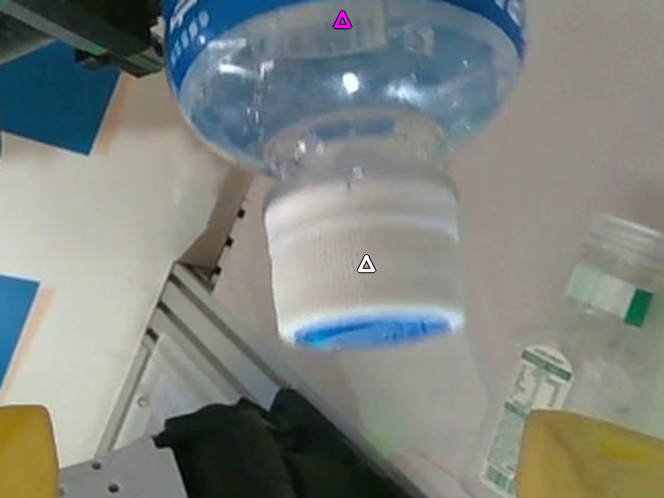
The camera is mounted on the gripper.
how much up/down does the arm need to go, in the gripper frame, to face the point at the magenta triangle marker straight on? 3.5 centimeters up
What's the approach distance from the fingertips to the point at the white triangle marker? 3.5 centimeters
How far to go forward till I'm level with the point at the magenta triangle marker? 5.4 centimeters
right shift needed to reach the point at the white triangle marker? yes
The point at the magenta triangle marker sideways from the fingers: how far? 0.8 centimeters right
